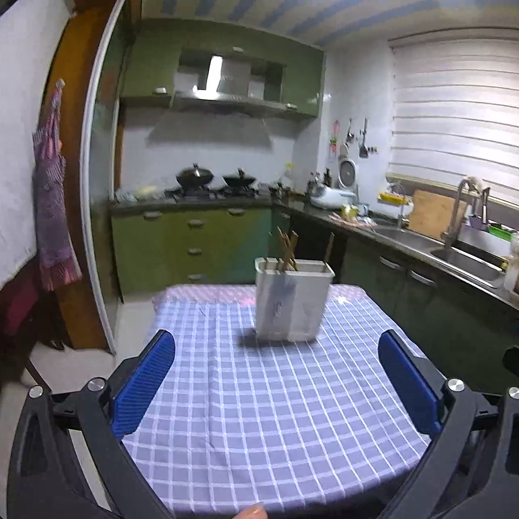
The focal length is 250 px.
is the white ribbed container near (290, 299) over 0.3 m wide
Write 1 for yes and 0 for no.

0

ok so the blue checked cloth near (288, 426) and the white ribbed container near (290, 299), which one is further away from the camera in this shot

The white ribbed container

